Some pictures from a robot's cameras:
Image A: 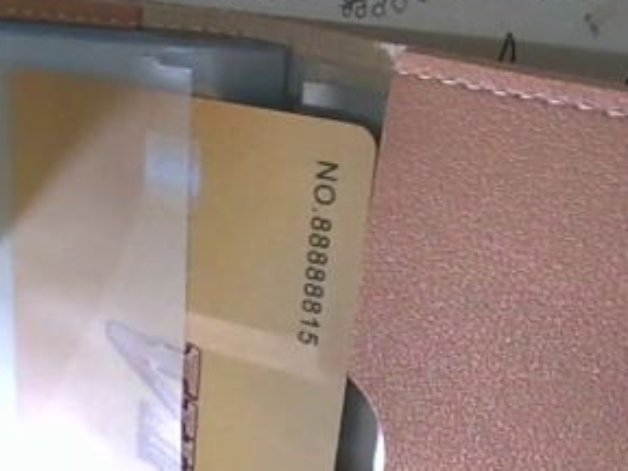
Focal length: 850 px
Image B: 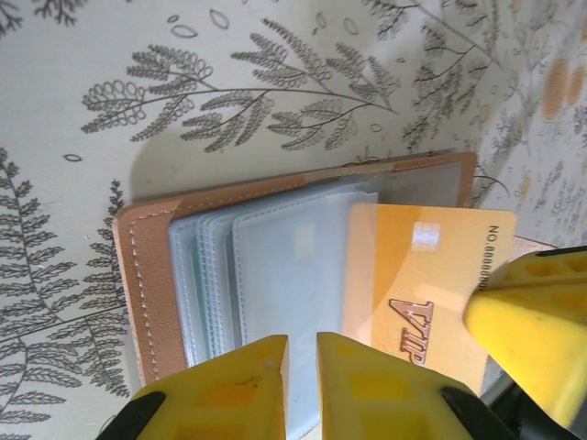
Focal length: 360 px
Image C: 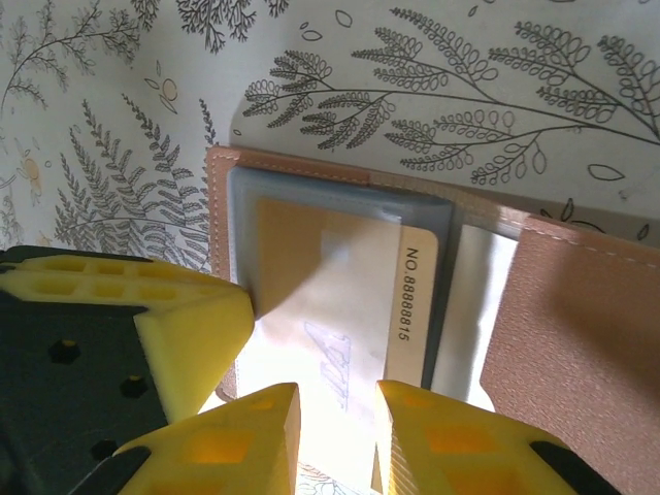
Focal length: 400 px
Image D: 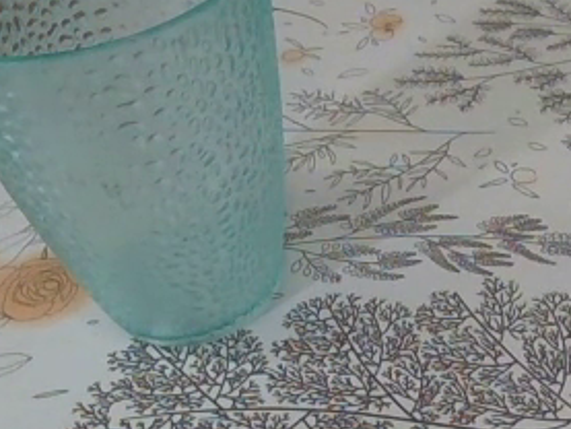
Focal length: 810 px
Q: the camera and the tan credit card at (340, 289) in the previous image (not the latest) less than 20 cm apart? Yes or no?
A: Yes.
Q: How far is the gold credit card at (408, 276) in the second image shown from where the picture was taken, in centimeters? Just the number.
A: 13.2
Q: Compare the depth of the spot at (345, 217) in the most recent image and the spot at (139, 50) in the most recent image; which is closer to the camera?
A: spot at (139, 50) in the most recent image
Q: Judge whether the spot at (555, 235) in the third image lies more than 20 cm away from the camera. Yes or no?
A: No.
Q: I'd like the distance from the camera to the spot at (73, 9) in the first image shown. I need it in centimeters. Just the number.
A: 12.5
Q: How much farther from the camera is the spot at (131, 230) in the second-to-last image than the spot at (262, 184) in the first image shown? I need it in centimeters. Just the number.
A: 7.3
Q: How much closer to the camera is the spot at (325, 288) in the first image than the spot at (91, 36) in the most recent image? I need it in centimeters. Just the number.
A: 11.4
